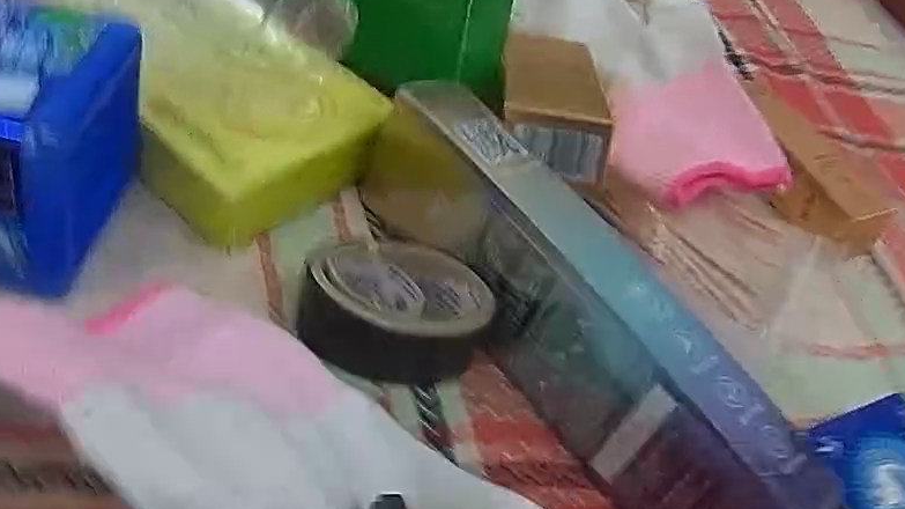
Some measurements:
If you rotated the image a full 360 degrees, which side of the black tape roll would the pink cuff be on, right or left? left
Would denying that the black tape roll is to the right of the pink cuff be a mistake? yes
